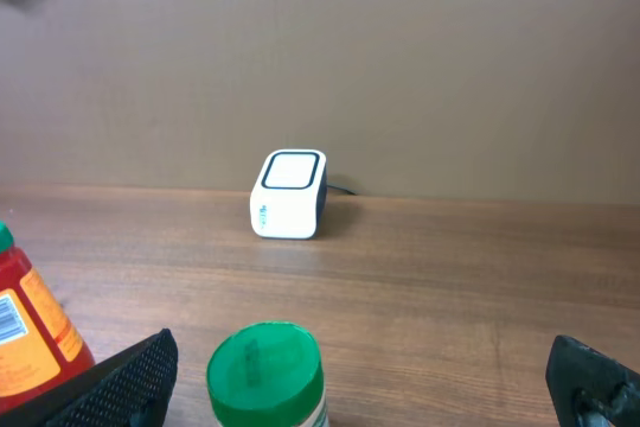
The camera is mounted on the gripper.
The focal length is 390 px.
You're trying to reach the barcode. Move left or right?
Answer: Easy: left.
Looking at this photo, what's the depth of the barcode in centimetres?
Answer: Roughly 23.8cm.
